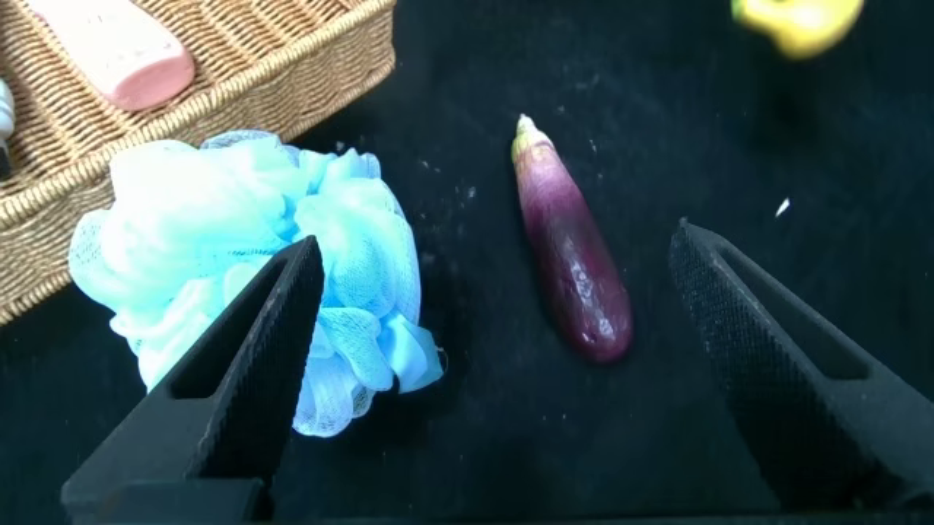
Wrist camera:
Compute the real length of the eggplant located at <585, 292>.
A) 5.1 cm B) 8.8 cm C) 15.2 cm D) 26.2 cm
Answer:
C
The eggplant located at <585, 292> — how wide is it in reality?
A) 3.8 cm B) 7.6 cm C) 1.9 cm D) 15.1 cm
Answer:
A
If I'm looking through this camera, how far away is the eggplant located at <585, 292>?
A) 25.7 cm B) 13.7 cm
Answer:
A
